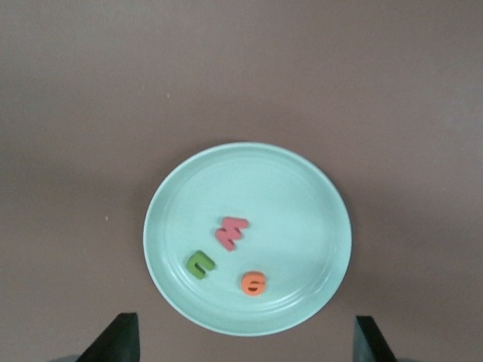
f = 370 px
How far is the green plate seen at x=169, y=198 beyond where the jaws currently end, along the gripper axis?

19 centimeters

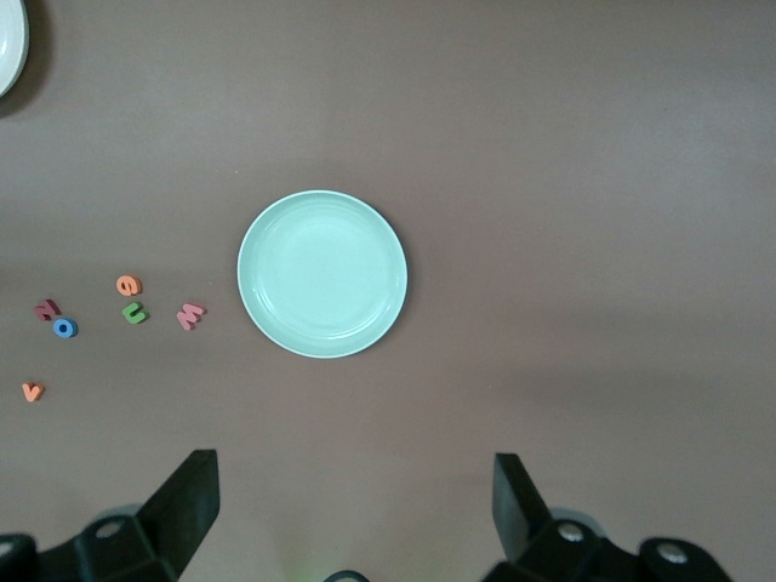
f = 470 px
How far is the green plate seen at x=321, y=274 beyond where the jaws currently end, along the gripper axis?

41 centimeters

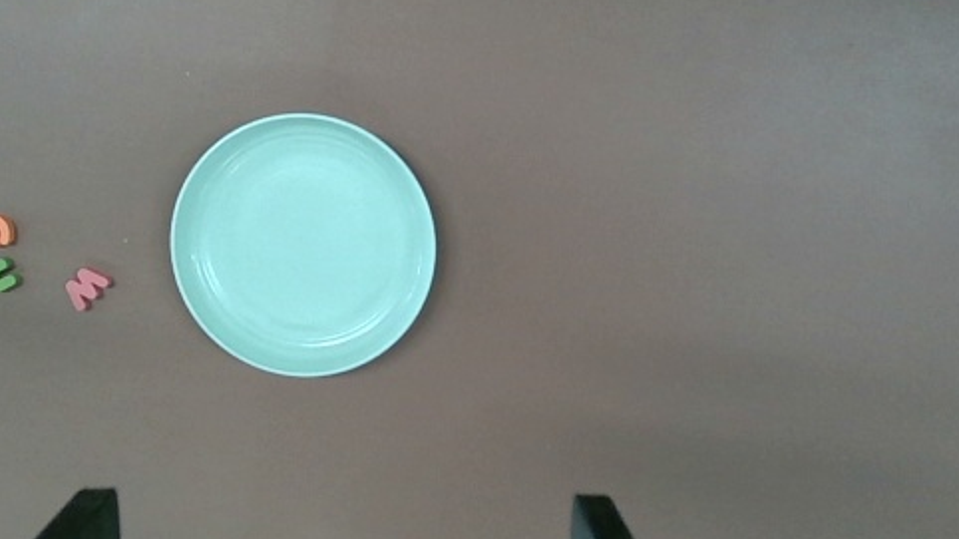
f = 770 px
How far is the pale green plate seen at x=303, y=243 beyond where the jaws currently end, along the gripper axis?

43 centimeters

